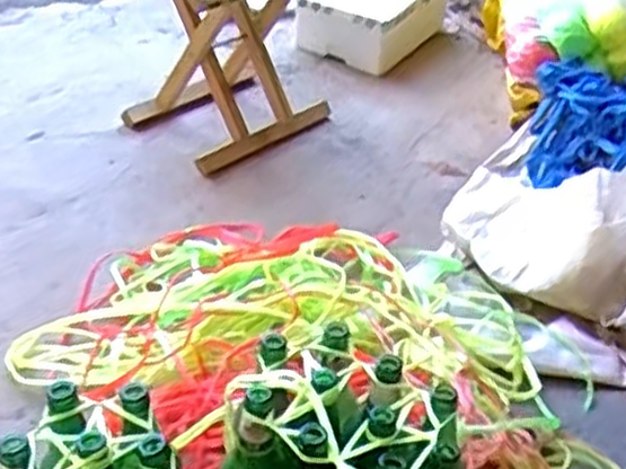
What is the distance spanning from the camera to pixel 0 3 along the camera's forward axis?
8.354 feet

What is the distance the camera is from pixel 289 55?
195.3 centimetres

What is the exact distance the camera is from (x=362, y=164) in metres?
1.607

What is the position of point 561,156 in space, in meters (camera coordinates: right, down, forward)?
(0.430, -0.136, 1.507)

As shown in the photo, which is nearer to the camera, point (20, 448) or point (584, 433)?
point (20, 448)

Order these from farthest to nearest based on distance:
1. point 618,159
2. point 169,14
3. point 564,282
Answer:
point 169,14, point 618,159, point 564,282

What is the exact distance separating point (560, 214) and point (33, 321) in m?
0.759

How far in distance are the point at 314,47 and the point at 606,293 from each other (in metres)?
1.001

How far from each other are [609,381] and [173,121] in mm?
972

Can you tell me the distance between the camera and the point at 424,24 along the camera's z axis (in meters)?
1.960

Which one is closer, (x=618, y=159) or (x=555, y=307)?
(x=555, y=307)

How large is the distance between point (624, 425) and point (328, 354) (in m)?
0.475

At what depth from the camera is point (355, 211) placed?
1.515 m

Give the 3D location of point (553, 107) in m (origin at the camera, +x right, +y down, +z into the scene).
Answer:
(0.420, -0.222, 1.521)

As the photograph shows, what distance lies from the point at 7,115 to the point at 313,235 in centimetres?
77.5

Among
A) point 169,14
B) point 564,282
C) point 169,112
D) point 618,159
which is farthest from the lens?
point 169,14

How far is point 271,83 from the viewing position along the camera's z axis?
171.1 centimetres

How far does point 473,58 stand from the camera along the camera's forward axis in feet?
6.722

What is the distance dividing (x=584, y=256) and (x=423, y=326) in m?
0.248

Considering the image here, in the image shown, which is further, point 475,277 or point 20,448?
point 475,277

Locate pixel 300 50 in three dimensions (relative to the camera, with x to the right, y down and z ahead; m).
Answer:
(-0.027, -0.413, 1.973)

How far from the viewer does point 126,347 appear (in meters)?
1.145

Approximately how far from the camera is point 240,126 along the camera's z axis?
1804 millimetres
